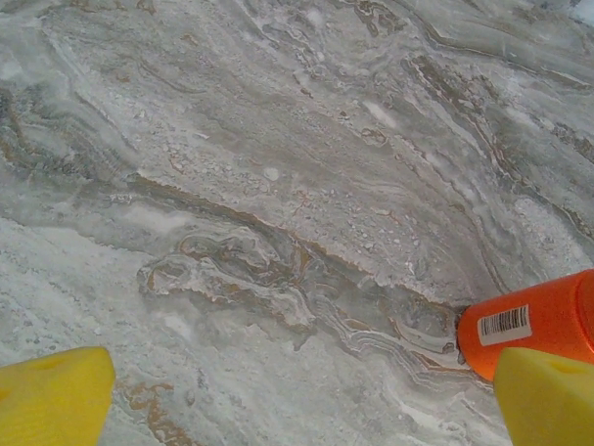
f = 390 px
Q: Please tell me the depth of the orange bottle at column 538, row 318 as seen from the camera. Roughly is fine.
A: approximately 20 centimeters
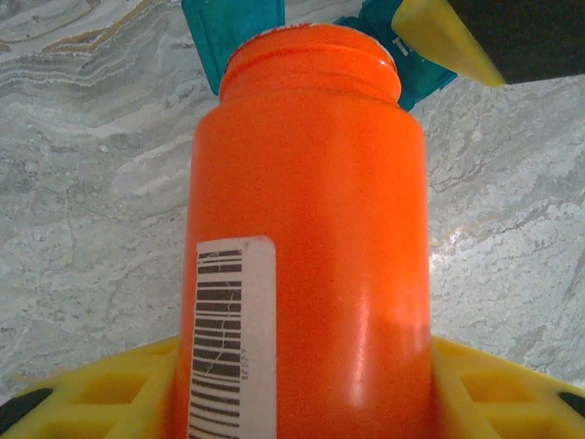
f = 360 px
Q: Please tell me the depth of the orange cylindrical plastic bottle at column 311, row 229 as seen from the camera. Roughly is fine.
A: approximately 6 centimeters
